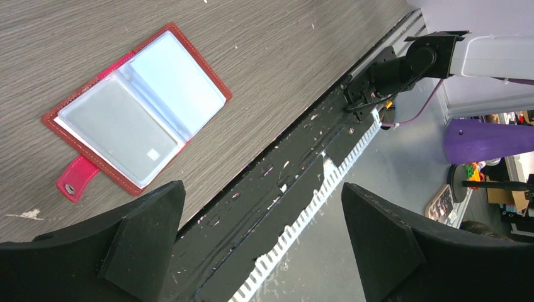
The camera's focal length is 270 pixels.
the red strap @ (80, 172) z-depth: 23.7 centimetres
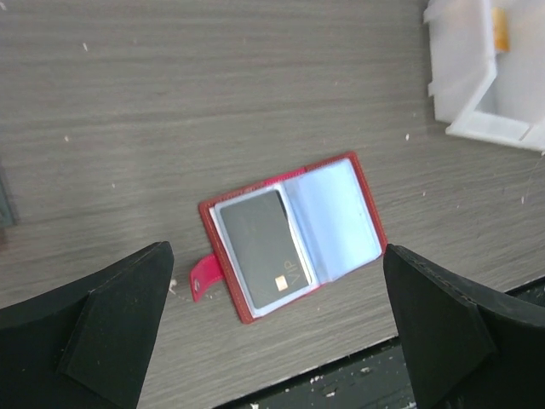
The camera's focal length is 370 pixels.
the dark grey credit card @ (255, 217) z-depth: 30.1 centimetres
